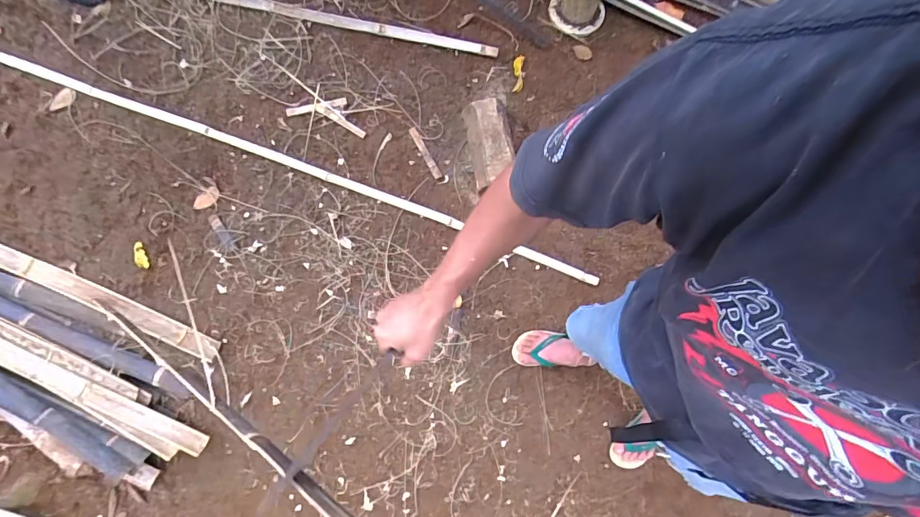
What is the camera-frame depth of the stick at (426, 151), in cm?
156.5
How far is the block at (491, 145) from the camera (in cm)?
149.1
